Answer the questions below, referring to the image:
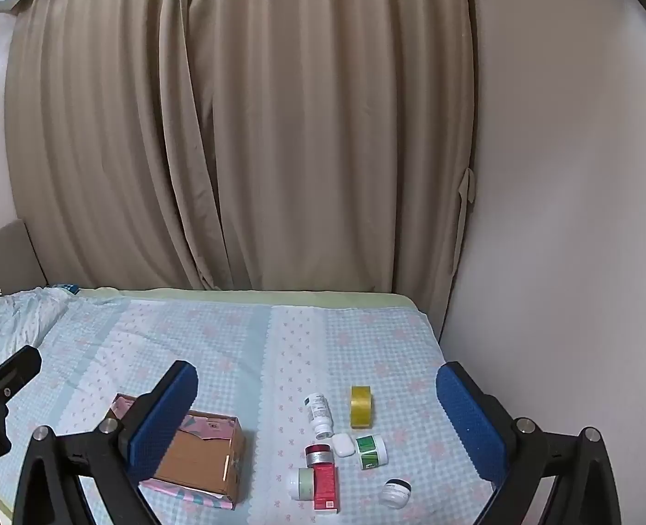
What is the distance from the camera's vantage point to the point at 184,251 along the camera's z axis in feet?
3.233

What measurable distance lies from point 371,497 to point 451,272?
33.10 inches

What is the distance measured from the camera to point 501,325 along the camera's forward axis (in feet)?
2.404

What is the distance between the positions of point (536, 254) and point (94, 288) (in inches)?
69.48

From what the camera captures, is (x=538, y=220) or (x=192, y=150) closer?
(x=538, y=220)

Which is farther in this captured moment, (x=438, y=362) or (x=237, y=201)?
(x=237, y=201)

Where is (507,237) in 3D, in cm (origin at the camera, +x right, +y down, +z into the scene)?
(57.6, -8.7, 74.3)

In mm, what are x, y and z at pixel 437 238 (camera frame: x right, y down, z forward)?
(441, -97, 1031)

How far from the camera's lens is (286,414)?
584 mm

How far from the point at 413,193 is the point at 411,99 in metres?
0.353

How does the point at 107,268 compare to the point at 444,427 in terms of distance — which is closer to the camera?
the point at 444,427

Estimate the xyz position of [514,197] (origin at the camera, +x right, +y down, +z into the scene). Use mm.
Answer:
(588, -208, 706)

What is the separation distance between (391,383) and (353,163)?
0.702m

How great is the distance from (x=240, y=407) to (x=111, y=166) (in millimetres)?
1004

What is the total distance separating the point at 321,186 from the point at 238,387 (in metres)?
0.676

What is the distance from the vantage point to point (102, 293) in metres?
0.959

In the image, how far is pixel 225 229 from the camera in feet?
3.359

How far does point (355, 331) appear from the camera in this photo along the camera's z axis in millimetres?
843

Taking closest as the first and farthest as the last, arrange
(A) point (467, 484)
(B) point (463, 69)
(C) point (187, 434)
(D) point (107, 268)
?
(A) point (467, 484)
(C) point (187, 434)
(B) point (463, 69)
(D) point (107, 268)

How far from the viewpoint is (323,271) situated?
3.392 ft

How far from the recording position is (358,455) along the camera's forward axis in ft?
1.600

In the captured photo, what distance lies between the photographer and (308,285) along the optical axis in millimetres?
1057

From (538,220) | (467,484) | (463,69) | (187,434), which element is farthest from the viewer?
(463,69)
